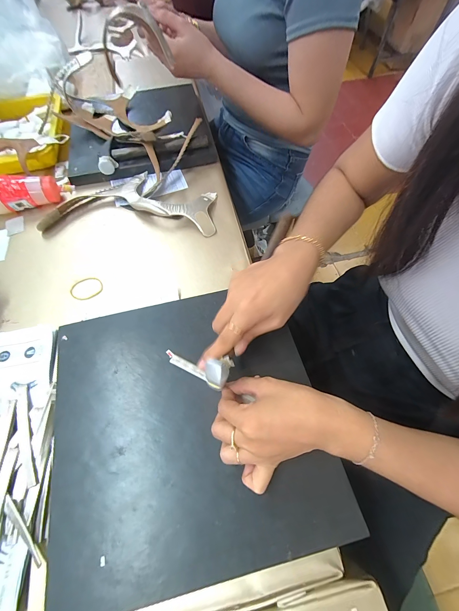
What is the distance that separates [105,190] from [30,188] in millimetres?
123

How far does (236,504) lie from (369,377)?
0.246 m

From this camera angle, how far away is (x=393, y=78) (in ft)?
6.019

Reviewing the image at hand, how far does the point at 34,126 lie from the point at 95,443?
70.9 centimetres

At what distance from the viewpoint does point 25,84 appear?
1.963ft

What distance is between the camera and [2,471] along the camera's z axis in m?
0.280

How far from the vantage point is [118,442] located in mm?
283

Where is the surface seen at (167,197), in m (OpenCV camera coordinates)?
(-0.122, -0.212, 0.495)

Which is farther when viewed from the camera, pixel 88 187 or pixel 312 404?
pixel 88 187

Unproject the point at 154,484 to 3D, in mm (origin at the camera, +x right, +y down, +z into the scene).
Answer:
(-78, 187, 264)

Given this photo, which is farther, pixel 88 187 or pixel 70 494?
pixel 88 187

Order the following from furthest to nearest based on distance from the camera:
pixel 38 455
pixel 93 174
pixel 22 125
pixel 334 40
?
pixel 22 125
pixel 93 174
pixel 334 40
pixel 38 455

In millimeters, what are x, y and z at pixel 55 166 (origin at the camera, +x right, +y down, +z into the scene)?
(-366, -294, 533)

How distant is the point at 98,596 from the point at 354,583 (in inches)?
9.36

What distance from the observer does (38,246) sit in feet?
1.473

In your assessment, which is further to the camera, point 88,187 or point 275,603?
point 88,187

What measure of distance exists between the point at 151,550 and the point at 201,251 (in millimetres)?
381

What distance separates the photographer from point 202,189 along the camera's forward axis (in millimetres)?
505

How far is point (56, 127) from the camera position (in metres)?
0.577

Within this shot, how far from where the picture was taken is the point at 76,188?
49.1 cm

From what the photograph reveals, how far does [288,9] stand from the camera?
390mm

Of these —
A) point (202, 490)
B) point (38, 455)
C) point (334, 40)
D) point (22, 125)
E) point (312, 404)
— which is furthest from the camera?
point (22, 125)

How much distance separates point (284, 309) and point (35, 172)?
602 mm
